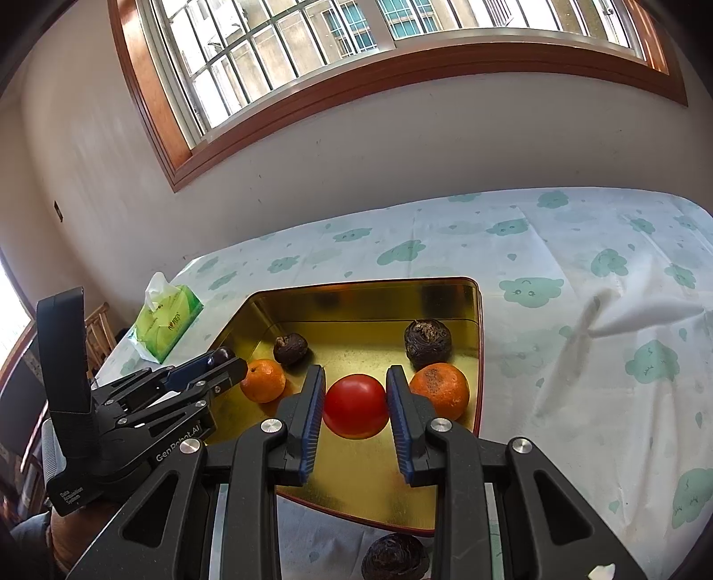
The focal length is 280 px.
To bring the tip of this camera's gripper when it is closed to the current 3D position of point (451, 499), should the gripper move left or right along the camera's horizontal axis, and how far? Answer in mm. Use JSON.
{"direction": "right", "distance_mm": 21}

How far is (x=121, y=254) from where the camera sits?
3.706 ft

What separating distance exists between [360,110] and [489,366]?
533mm

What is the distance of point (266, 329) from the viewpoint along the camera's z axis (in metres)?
0.312

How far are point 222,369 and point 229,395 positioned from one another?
0.305 feet

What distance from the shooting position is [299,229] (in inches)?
21.55

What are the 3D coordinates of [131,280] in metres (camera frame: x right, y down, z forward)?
(-1.394, -0.142, 1.285)

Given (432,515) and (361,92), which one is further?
(361,92)

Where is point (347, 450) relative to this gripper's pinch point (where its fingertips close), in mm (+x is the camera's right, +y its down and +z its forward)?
(-7, 68, 47)

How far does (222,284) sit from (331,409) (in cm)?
45.1

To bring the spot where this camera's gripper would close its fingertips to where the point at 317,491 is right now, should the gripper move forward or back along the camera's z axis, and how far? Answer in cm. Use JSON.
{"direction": "forward", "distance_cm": 2.7}

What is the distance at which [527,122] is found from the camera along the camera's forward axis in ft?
1.212

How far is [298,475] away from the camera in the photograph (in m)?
0.065

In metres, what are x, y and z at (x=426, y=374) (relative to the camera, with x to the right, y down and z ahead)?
(0.046, 0.045, 0.168)

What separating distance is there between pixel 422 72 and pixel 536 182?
32.1 cm

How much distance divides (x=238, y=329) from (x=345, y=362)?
123mm

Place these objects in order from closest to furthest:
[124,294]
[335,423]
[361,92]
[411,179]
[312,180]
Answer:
[335,423], [361,92], [411,179], [312,180], [124,294]

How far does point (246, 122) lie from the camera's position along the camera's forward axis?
0.527 metres

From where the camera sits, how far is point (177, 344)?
374mm

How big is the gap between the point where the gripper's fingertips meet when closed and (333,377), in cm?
11.0

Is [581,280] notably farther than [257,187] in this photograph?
No

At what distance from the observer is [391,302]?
243mm

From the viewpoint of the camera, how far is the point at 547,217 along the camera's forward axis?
30.7 centimetres

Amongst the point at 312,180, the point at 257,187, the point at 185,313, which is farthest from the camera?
the point at 257,187

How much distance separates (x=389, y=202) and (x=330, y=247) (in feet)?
0.784

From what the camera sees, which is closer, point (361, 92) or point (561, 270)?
point (561, 270)

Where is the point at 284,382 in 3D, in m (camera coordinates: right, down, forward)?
(-0.063, 0.070, 0.231)
